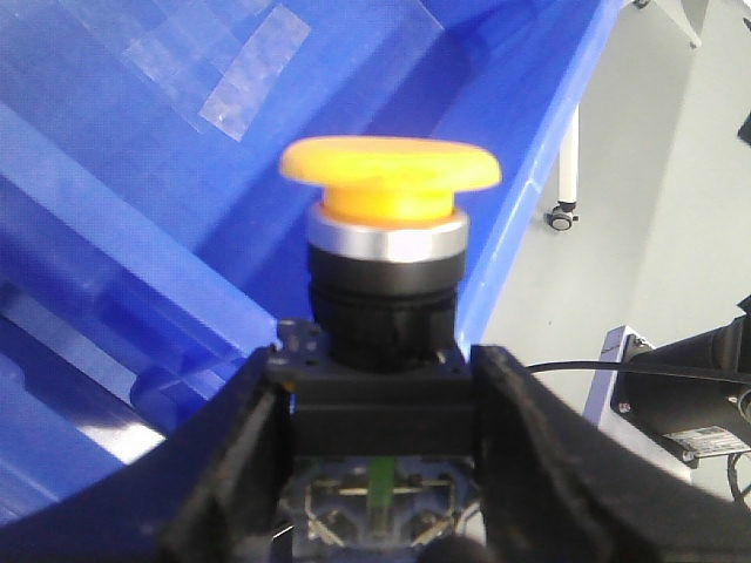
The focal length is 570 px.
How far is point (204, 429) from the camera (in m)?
0.086
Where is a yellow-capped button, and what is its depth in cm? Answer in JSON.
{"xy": [381, 181], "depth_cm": 9.7}
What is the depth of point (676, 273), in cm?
186.5
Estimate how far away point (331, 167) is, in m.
0.097
